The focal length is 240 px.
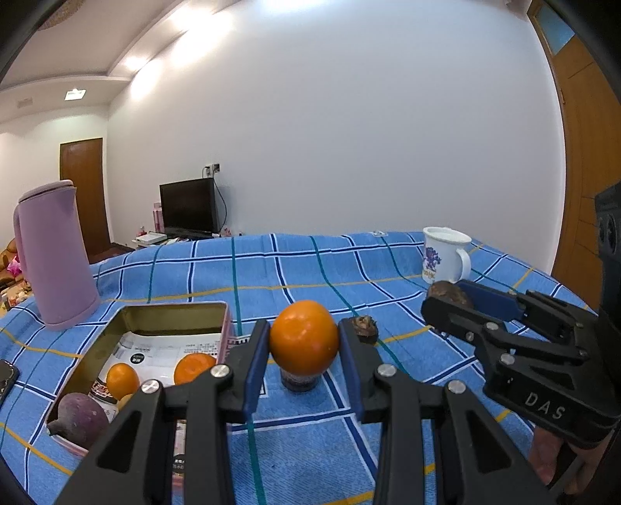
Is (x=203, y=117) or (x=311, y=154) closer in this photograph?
(x=311, y=154)

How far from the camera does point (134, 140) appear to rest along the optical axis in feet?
7.143

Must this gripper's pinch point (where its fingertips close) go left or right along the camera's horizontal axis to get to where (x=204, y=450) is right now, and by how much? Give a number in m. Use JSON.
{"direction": "left", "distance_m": 0.025}

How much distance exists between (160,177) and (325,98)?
6.261 feet

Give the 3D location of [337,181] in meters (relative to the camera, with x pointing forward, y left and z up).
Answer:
(1.358, -0.201, 0.508)

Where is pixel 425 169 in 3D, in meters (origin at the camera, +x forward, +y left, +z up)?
(1.102, -0.668, 0.524)

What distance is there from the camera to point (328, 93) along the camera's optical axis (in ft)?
3.876

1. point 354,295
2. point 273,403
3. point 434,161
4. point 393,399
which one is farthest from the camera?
point 434,161

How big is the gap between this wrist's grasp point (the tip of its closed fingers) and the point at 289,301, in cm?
21.4

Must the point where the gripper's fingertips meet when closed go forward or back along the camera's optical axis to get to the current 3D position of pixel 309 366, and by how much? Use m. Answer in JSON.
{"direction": "back", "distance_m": 0.029}

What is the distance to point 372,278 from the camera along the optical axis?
0.429 meters

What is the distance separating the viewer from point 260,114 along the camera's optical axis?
141.5cm

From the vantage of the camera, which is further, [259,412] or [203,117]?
[203,117]

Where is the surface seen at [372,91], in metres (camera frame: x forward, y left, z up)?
(1.067, -0.398, 1.017)

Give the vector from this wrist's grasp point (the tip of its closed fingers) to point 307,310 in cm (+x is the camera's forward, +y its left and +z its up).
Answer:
(-1.9, -0.2, 1.3)

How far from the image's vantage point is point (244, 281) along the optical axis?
0.384 m

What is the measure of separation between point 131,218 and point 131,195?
340 millimetres

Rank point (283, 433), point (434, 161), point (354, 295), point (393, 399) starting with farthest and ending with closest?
point (434, 161), point (354, 295), point (283, 433), point (393, 399)

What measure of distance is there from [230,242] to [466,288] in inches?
15.74

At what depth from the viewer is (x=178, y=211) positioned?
6.161 feet

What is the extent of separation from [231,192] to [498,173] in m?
1.823

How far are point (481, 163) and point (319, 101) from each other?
1.026 m

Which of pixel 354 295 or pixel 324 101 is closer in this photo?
pixel 354 295

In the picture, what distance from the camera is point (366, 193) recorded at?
1.304 metres

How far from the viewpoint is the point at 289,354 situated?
10.1cm

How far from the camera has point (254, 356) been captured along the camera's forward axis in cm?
8.8

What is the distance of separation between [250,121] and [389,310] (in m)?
1.674
